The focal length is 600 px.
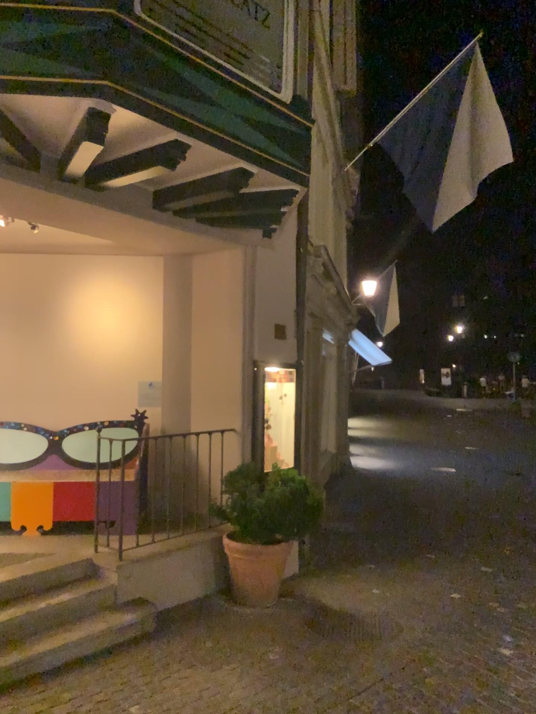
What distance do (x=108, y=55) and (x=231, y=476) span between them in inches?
121

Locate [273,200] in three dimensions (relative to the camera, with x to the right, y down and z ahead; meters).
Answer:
(0.05, -1.11, 4.44)

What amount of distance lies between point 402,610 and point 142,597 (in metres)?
1.92

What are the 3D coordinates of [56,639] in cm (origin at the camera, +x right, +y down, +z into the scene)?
(-127, 174, 357)

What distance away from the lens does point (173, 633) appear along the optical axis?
3955 mm

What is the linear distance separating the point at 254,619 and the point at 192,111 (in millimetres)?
3379

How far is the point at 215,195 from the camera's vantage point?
416 centimetres

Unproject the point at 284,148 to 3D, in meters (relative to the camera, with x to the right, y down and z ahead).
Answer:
(0.12, -1.39, 4.12)

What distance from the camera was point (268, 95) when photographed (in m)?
3.92

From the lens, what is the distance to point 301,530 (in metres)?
4.72

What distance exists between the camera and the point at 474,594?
486cm

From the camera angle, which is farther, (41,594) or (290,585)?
(290,585)

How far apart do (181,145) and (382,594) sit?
145 inches

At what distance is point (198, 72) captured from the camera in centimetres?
344

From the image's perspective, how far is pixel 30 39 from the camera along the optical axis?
2936 mm

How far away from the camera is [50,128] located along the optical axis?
327 centimetres

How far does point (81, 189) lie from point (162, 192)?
1.73ft

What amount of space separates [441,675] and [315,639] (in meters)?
0.82

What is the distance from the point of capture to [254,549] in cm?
453
